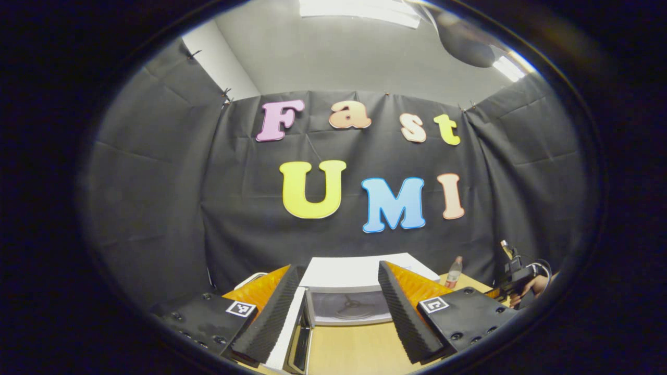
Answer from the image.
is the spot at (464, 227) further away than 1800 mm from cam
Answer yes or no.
no
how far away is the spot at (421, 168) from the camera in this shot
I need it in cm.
~88.2 cm
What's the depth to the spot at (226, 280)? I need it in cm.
~73.2 cm
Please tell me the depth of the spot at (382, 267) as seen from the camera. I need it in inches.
~5.2 in
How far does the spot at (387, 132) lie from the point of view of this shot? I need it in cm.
~90.8 cm
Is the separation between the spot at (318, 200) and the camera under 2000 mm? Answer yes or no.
yes
